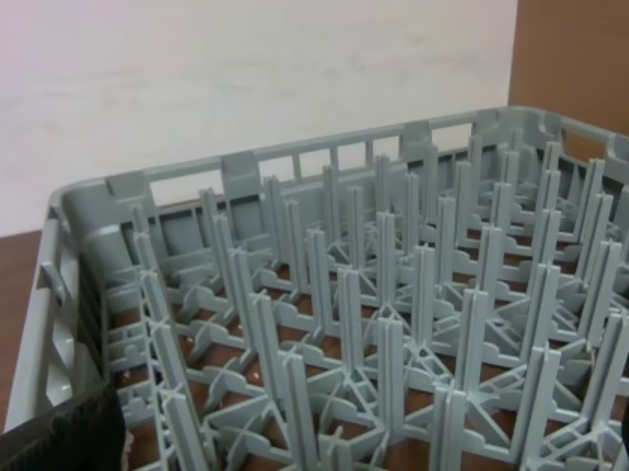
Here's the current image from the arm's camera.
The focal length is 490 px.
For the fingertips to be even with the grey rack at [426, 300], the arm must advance two hundred thirteen millimetres.
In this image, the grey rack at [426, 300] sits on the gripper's right.
